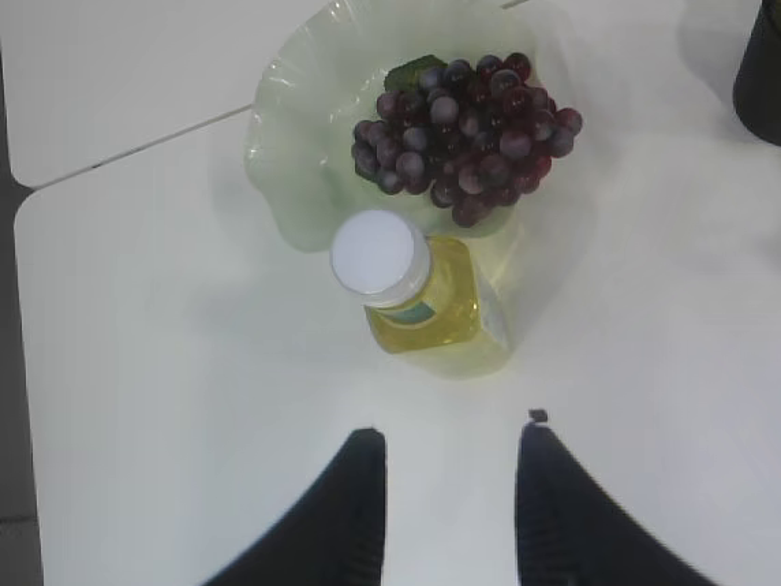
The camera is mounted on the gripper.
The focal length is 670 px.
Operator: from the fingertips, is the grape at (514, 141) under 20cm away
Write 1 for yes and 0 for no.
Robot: 0
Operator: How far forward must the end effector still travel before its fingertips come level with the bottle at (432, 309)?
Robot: Along the gripper's pointing direction, the bottle at (432, 309) lies ahead of the fingertips by 20.0cm.
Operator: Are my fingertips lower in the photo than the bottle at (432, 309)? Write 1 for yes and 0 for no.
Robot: 1.
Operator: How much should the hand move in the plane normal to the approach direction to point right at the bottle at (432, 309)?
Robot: The alignment correction needed for the bottle at (432, 309) in gripper coordinates is 0.7cm left and 4.5cm down.
